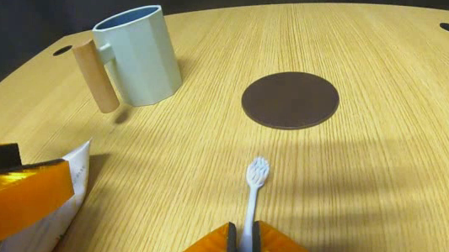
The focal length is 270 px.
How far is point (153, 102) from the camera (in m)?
0.264
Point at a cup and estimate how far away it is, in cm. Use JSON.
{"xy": [126, 49], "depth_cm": 21.9}
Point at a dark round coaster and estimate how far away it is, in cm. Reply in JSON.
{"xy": [288, 100], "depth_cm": 23.4}
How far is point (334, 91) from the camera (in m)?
0.235
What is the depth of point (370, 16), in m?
0.385
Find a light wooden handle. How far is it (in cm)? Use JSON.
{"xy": [89, 62], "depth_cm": 19.7}
